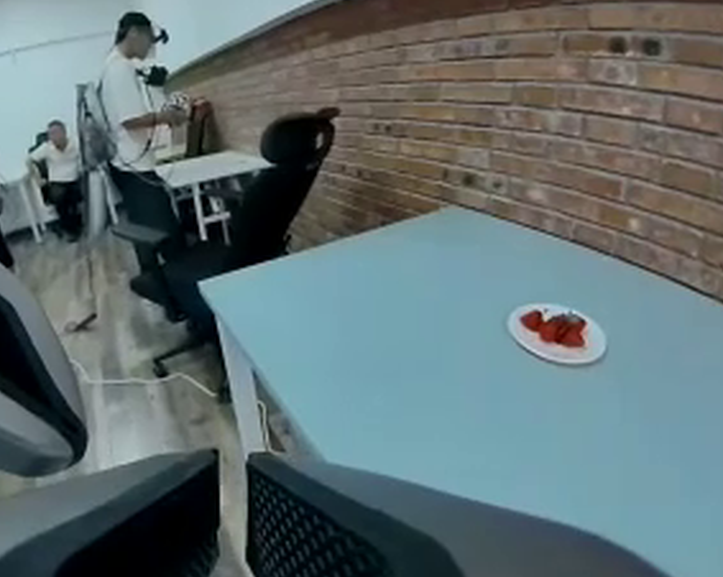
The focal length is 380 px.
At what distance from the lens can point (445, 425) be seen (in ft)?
1.53

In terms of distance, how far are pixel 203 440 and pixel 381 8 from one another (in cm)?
160.5

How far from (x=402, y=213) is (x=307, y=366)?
94.4 cm

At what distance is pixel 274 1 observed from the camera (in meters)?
1.33

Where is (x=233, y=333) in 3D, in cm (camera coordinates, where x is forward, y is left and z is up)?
(61.2, 20.7, -7.7)

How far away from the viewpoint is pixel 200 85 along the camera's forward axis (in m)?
2.65

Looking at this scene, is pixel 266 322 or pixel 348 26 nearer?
pixel 266 322

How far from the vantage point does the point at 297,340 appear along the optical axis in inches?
23.62

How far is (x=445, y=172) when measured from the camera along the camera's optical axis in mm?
1186

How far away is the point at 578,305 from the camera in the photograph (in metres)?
0.70

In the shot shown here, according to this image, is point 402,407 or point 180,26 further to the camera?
point 180,26

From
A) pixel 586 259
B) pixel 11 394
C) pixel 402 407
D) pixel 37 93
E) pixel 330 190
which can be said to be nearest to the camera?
pixel 11 394

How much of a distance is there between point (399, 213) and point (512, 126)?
52.1cm

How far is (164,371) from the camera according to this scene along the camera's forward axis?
4.981ft

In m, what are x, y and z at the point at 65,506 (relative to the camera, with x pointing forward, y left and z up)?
(0.059, 0.058, -0.049)

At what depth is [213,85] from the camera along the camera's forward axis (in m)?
2.44

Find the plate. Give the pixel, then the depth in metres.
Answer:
[555, 333], 0.603 metres

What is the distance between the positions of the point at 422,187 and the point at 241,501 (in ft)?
3.77
